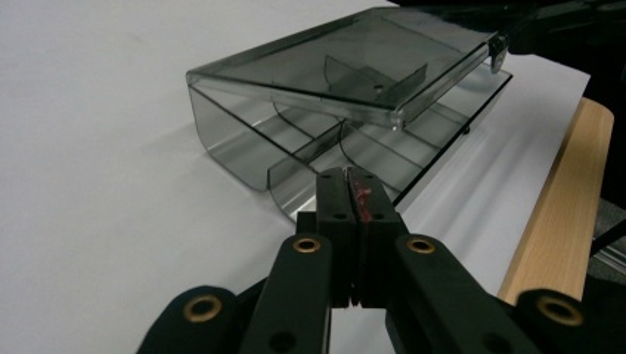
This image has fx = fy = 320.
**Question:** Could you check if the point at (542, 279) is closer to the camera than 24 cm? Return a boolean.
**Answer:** True

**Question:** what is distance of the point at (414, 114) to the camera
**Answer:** 13.1 cm

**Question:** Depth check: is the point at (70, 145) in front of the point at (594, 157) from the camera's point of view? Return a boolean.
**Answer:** True

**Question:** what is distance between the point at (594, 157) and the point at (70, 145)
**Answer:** 36.9 cm

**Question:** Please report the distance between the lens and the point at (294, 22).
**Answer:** 35.5 cm

